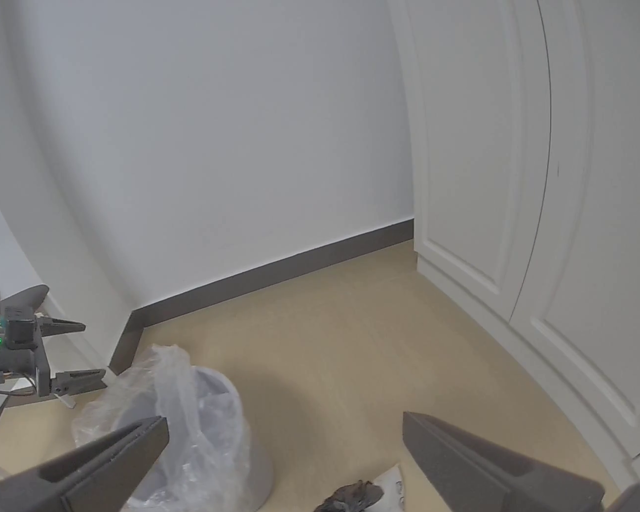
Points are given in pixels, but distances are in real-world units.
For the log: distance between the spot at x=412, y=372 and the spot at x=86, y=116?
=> 114.2 cm
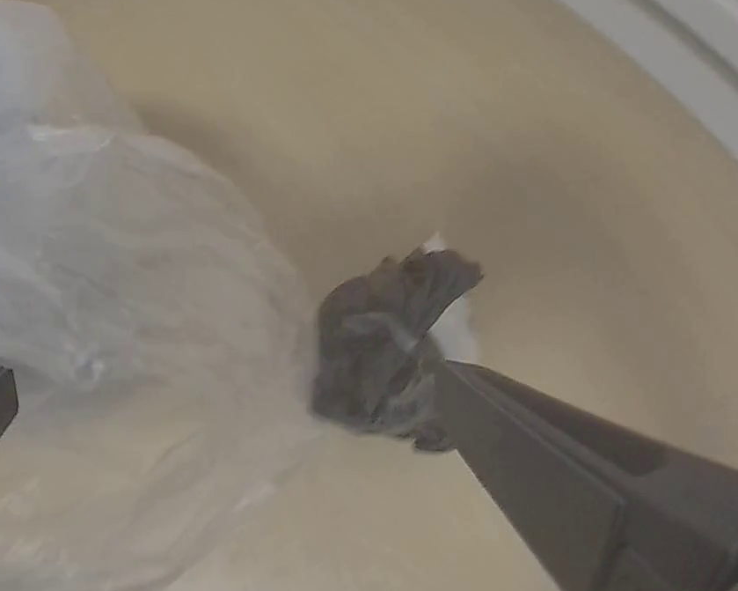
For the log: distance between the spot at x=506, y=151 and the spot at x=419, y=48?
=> 15.6 cm
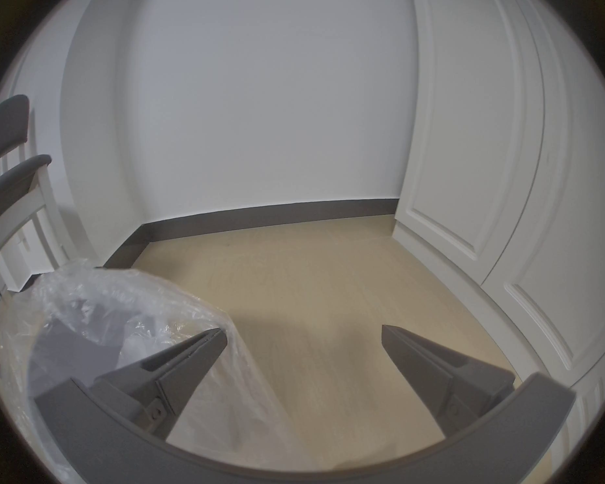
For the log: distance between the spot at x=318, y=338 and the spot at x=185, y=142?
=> 72.8 cm
